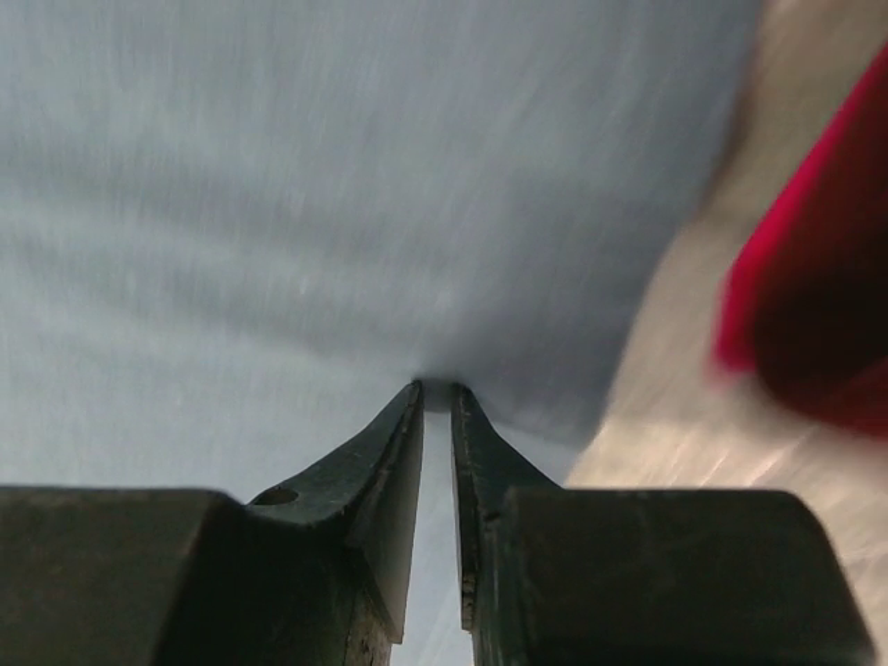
The cloth located at (282, 208) sits on which side of the fingers, left or right?
Left.
